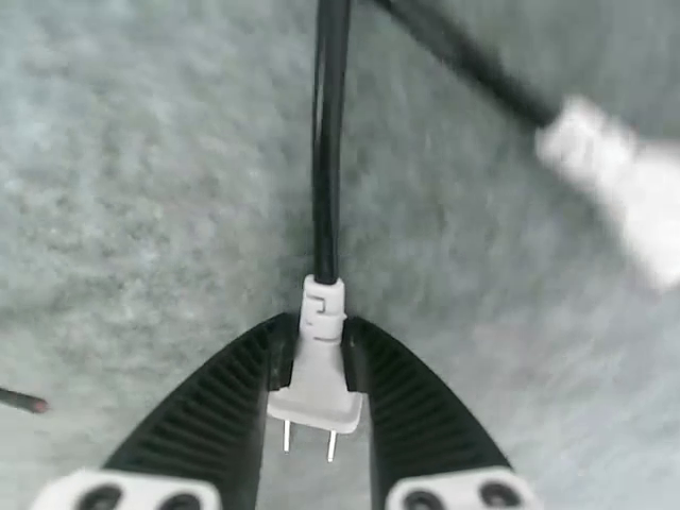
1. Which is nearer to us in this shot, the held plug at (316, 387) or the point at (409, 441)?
point at (409, 441)
